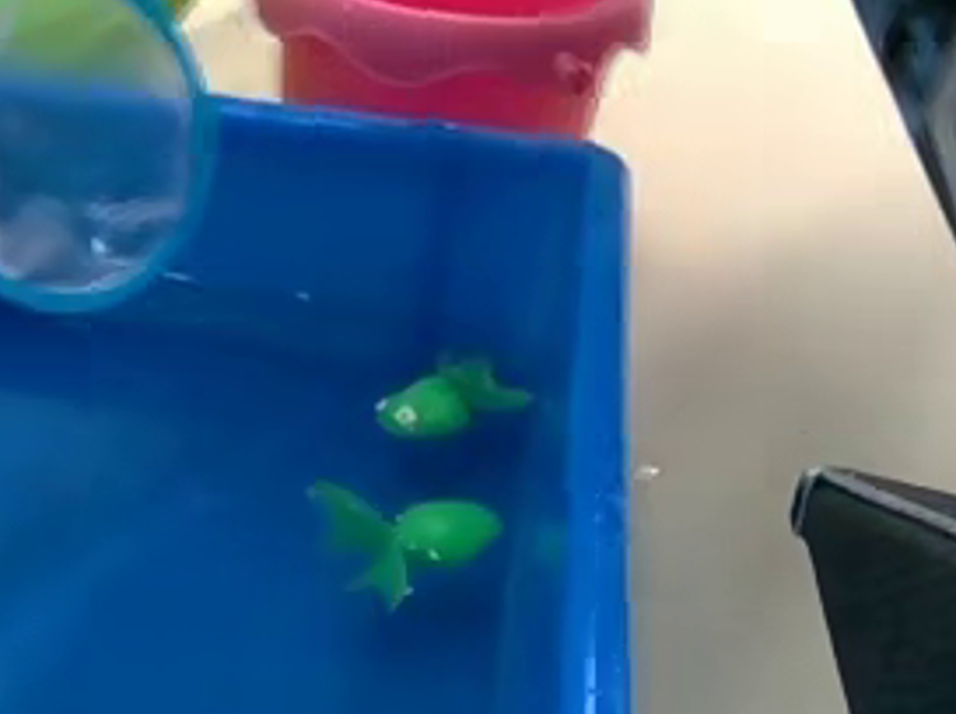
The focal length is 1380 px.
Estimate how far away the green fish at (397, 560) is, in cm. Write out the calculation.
Real span ≈ 2.1 cm
Edges: (392, 607), (404, 513)
Apparent span = √((404 - 392)² + (607 - 513)²) = 95 px
Distance = focal length × real span / apparent span = 1380 × 2.1 / 95 = 30.5 cm
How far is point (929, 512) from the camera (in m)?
0.081
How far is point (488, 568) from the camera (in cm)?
29.8
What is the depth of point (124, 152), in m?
0.305
